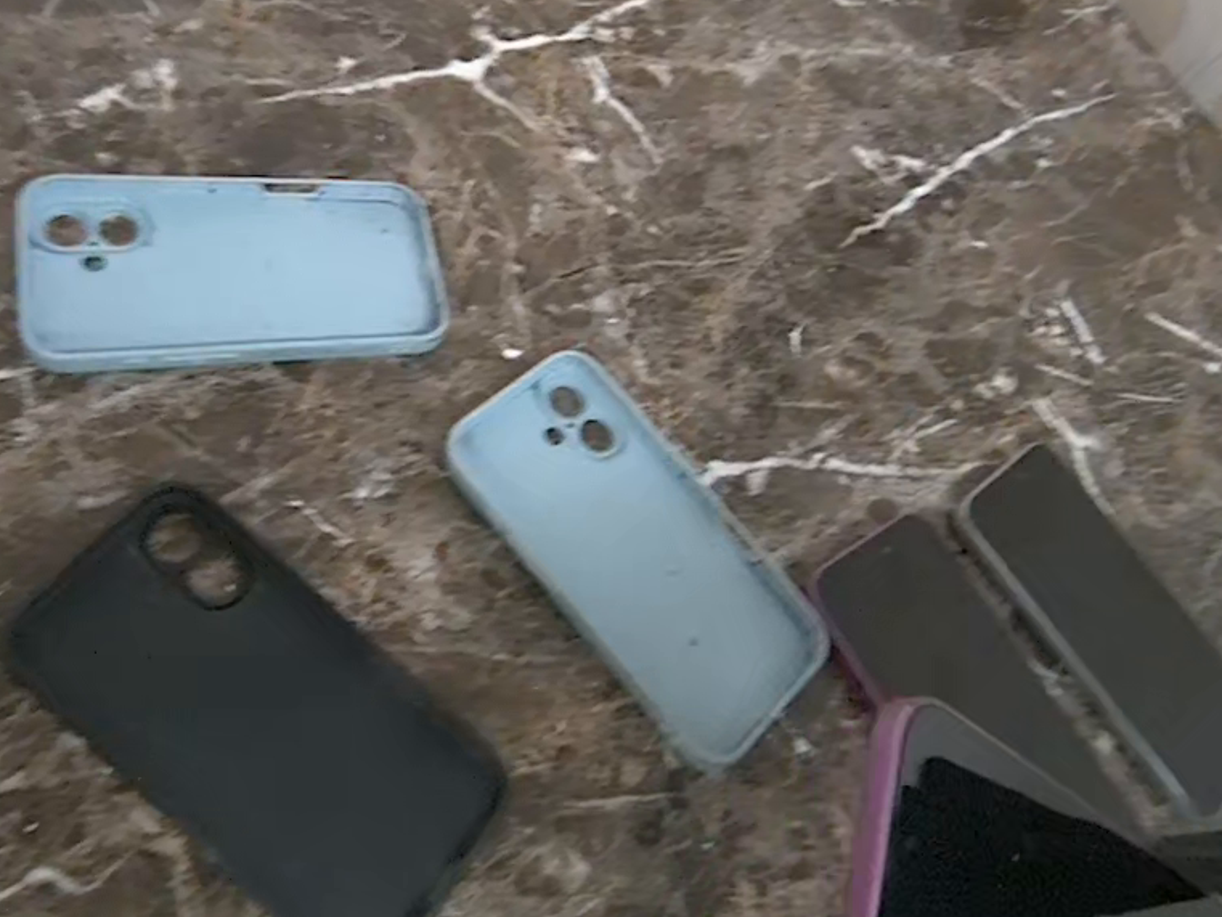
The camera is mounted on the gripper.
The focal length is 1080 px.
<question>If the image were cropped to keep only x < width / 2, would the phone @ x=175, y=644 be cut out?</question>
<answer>no</answer>
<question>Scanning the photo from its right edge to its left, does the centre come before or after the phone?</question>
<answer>before</answer>
